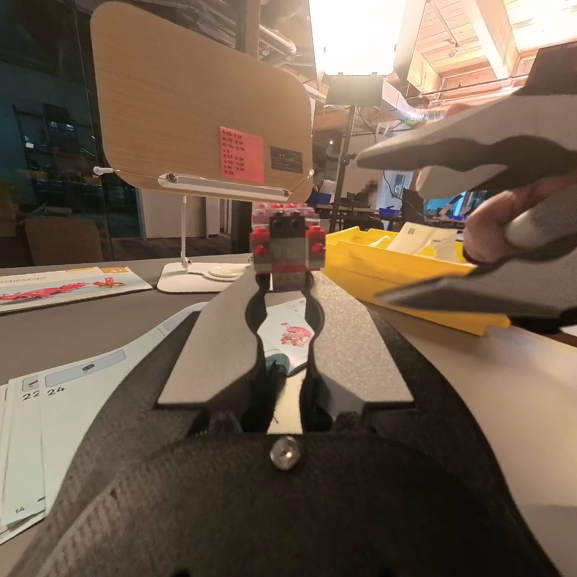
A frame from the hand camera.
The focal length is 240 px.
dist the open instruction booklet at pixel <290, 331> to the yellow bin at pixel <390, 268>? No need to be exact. 20 cm.
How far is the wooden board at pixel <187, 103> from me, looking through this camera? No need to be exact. 36 cm.
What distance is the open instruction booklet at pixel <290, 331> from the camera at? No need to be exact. 31 cm.
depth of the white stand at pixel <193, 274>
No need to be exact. 45 cm.
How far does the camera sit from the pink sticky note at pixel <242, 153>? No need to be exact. 41 cm.
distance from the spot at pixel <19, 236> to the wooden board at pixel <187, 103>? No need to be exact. 268 cm.
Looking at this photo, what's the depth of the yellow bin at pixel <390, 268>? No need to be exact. 39 cm.
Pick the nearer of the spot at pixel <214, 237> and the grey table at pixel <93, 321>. The grey table at pixel <93, 321>.
